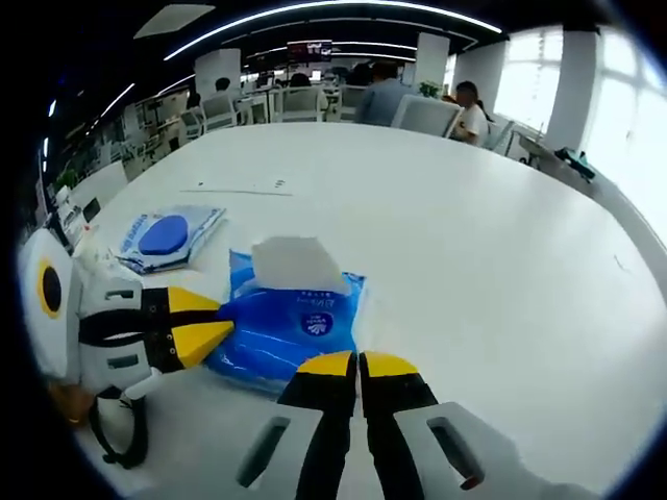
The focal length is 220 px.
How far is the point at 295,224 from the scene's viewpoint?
28.4 cm

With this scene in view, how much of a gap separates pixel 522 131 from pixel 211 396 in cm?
374.1

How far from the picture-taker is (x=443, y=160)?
1.686 ft

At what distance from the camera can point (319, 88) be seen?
187.8 cm

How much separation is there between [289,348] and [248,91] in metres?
4.226

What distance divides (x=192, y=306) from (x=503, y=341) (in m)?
0.273

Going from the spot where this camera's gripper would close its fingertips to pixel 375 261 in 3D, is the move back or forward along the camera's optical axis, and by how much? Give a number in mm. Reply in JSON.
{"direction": "forward", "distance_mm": 115}

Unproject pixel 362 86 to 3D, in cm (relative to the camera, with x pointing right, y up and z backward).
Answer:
(9.6, 187.6, -194.3)

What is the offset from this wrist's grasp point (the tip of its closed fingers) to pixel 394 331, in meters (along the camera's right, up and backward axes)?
(0.025, -0.012, -0.057)

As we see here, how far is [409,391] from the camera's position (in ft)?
0.231

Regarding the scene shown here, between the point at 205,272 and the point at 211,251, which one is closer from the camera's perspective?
the point at 205,272

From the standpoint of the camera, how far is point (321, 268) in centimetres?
13.1

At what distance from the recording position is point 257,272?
12.7 cm

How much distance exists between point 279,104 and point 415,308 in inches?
106.84

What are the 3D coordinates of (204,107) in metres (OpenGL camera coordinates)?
(-2.051, 2.031, -2.008)

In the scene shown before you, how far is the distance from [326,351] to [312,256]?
6.3 centimetres

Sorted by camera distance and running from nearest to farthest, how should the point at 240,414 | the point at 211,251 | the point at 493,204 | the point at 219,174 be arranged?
the point at 240,414
the point at 211,251
the point at 493,204
the point at 219,174

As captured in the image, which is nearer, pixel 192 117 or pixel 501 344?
pixel 501 344

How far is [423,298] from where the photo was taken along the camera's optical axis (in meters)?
0.211

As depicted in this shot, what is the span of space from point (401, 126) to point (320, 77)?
8.072 feet

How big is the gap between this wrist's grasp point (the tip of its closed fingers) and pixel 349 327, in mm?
19

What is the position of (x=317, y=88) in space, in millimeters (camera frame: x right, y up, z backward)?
(-393, 1818, -1877)

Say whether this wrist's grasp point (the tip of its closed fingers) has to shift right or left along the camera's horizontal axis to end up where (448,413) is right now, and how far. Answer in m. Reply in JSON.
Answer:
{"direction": "right", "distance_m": 0.020}

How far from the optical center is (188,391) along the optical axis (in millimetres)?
122

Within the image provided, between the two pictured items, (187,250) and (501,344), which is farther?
(187,250)

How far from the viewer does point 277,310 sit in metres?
0.134

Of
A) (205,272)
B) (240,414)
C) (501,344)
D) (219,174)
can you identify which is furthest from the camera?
(219,174)
